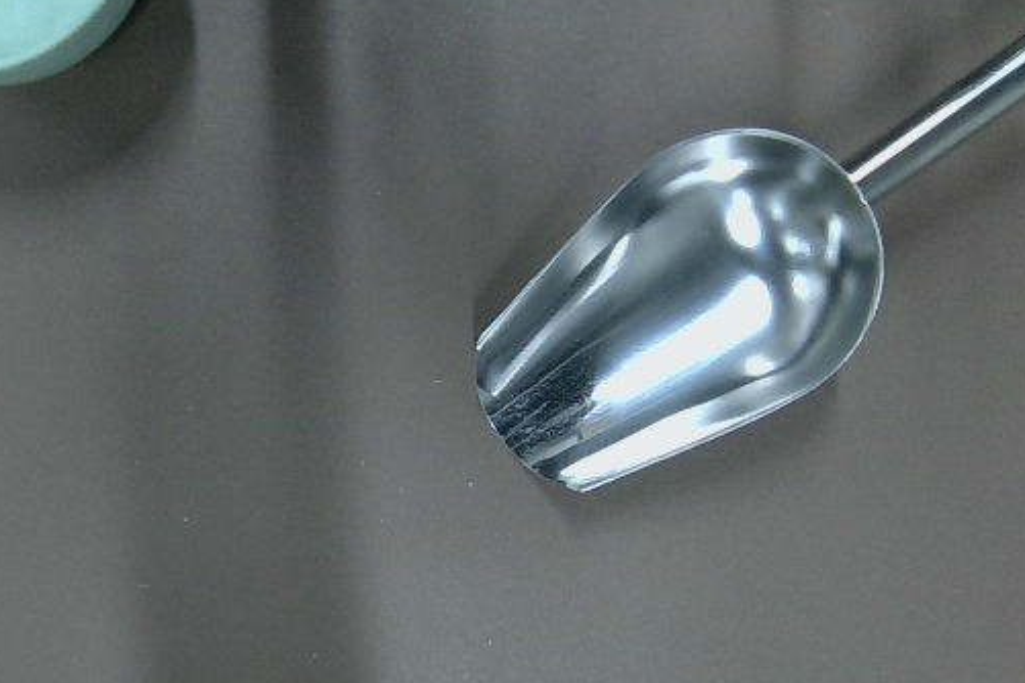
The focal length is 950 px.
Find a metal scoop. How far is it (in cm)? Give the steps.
Pixel: (721, 287)
Endpoints: (736, 128), (849, 355)
Size in pixels = sqrt((849 - 736)**2 + (355 - 128)**2) = 254 px
Real size ~ 8.6 cm
Depth = focal length * real size / size in pixels = 950 * 8.6 / 254 = 32.2 cm
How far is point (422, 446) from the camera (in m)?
0.374
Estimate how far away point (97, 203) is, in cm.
37.7
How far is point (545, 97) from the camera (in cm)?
36.6
